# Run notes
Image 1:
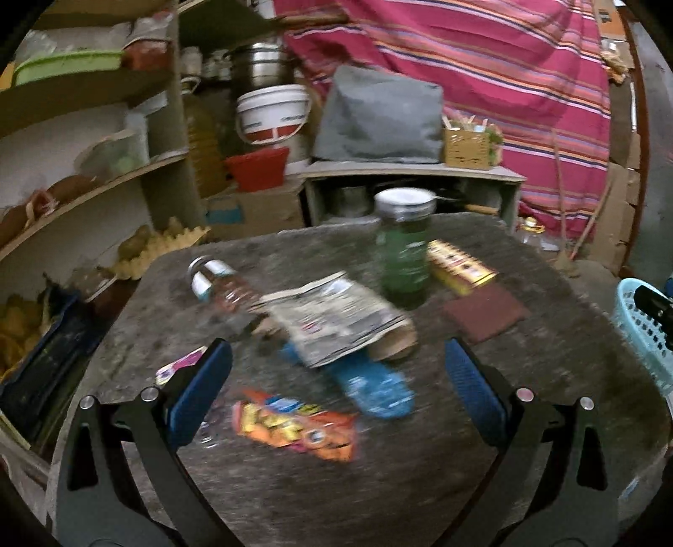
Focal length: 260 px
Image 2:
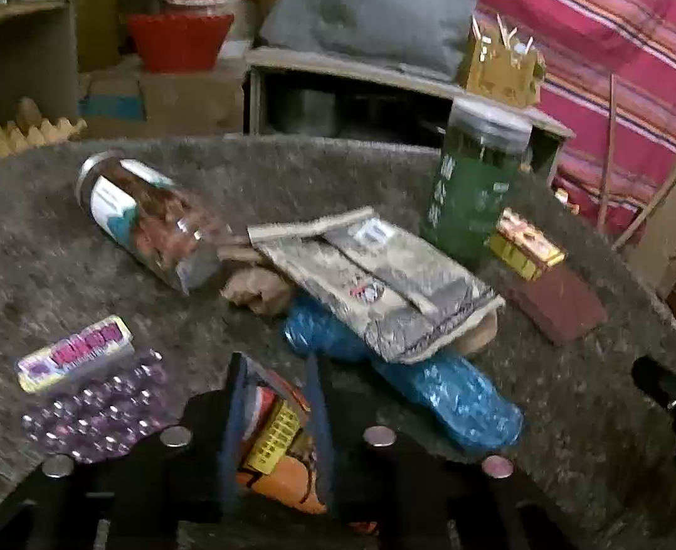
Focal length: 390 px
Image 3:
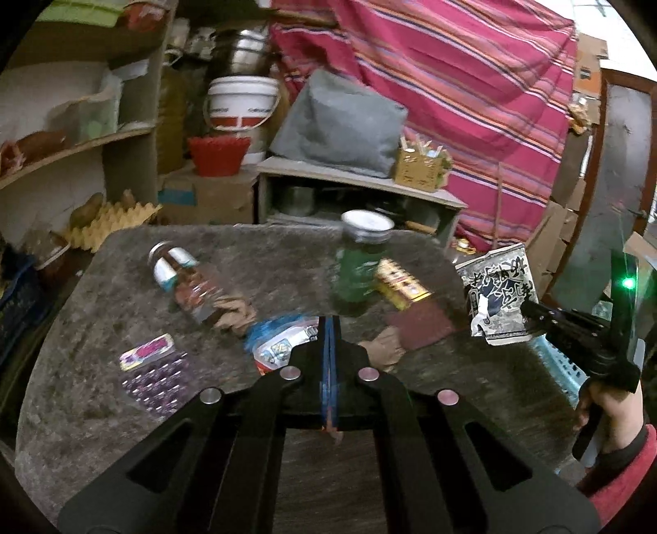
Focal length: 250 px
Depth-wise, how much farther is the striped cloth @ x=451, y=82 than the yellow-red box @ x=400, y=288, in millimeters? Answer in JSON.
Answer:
{"value_mm": 552}
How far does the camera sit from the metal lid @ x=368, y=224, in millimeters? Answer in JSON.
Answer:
{"value_mm": 287}
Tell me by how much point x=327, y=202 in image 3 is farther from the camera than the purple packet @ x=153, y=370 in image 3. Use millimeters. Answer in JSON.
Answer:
{"value_mm": 864}
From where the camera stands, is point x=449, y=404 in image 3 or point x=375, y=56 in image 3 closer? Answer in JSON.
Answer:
{"value": "point x=449, y=404 in image 3"}
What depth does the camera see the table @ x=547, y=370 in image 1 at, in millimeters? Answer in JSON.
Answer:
{"value_mm": 176}
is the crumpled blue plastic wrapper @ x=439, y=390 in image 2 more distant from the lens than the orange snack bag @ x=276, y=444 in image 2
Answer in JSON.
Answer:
{"value": true}
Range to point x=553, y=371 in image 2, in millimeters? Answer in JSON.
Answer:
{"value_mm": 234}
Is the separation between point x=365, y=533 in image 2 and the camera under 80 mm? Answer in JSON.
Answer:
{"value": false}
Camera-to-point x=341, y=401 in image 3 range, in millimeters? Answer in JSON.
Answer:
{"value_mm": 76}
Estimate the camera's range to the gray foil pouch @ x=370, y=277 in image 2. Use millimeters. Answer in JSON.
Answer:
{"value_mm": 201}
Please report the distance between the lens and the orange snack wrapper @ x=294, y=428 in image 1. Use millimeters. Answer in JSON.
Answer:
{"value_mm": 163}
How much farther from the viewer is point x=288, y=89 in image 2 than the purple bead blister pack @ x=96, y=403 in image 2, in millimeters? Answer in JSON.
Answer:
{"value_mm": 683}
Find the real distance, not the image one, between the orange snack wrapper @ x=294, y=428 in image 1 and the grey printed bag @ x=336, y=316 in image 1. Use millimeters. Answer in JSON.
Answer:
{"value_mm": 102}
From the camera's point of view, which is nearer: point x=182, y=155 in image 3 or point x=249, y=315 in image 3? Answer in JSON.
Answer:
{"value": "point x=249, y=315 in image 3"}
